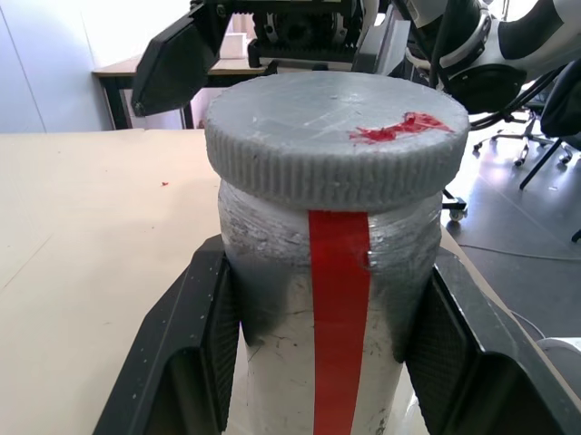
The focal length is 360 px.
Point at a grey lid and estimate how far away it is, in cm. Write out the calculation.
Position in the image: (283, 140)
Opposite edges: (207, 140), (466, 140)
Size in the image = 466 - 207 = 259 px
Real size ≈ 4.4 cm
Depth = focal length × real size / size in the image = 360 × 4.4 / 259 = 6.1 cm
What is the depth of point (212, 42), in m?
0.149
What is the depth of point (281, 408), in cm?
8.3
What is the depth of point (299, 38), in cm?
16.8
